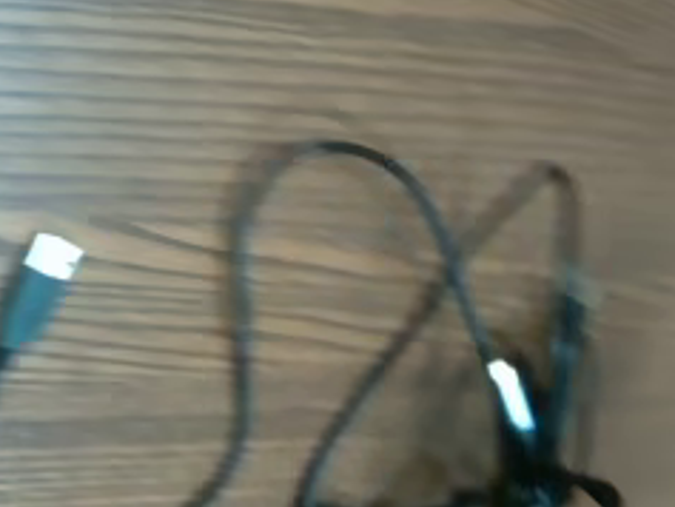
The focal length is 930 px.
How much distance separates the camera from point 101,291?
0.326m

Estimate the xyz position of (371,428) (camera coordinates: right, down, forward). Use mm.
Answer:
(14, 81, 429)

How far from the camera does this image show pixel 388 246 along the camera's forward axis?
422mm

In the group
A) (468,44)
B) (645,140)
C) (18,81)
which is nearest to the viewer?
(18,81)

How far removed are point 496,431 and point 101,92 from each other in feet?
0.922

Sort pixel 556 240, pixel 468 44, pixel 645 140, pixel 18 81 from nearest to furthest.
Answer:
pixel 18 81
pixel 468 44
pixel 556 240
pixel 645 140

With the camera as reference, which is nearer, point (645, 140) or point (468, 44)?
point (468, 44)

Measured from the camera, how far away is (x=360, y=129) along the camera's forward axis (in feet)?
1.319

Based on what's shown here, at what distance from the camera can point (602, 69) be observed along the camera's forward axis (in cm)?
51.4

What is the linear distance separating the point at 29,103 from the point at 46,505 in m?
0.143

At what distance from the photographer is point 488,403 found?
19.02 inches

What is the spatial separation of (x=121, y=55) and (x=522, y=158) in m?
0.229

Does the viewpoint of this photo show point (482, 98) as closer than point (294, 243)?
No

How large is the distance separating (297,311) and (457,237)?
10.1 cm

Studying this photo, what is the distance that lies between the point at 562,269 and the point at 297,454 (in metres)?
0.192

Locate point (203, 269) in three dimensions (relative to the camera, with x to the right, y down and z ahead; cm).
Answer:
(-5.3, 0.6, 35.5)

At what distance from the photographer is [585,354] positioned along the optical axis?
1.758 feet

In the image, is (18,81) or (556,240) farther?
(556,240)

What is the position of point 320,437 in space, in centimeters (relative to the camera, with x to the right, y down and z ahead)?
(-0.9, 8.1, 40.7)

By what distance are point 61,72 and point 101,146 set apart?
2.9cm

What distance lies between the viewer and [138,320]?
33.8cm

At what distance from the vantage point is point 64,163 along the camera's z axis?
311mm

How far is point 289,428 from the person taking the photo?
39.5cm
